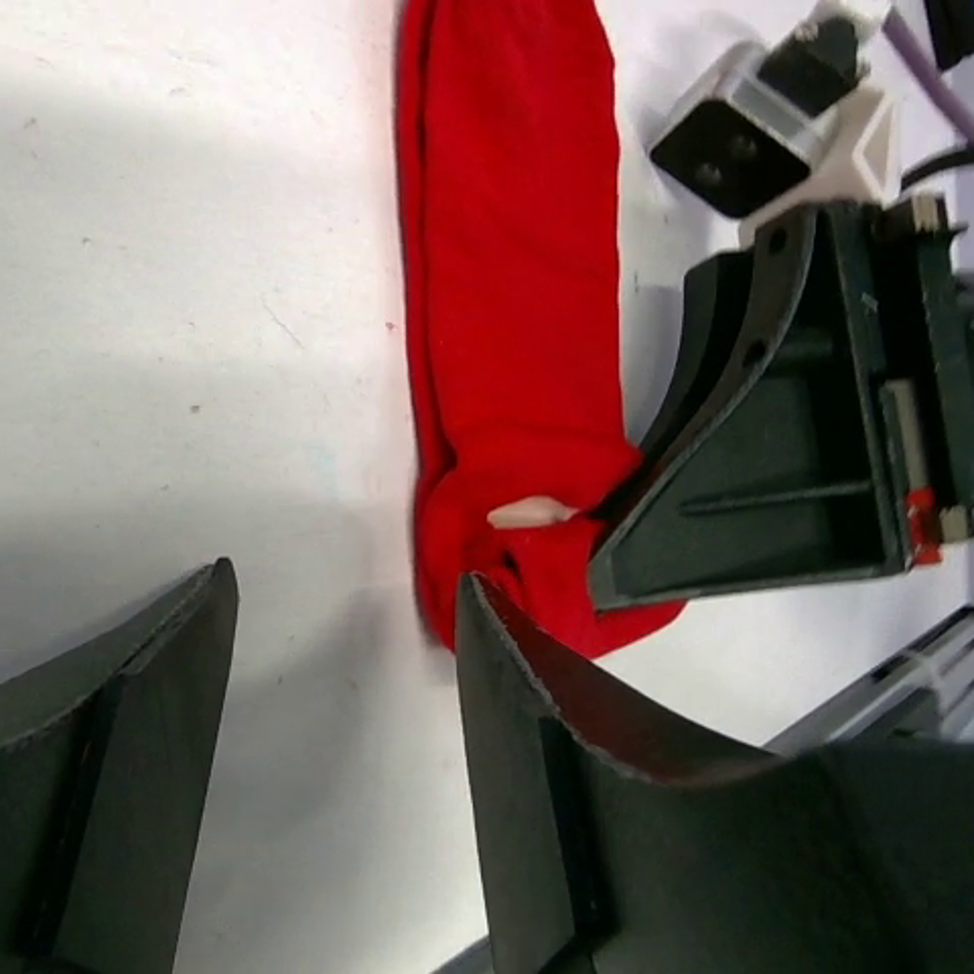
**Question:** How far do the fingertips need to slide left or right to match up with the red sock seen at [508, 141]?
**Answer:** 40 millimeters right.

**Question:** What's the remaining forward stroke to the red sock seen at [508, 141]?
**Answer:** Approx. 123 millimeters.

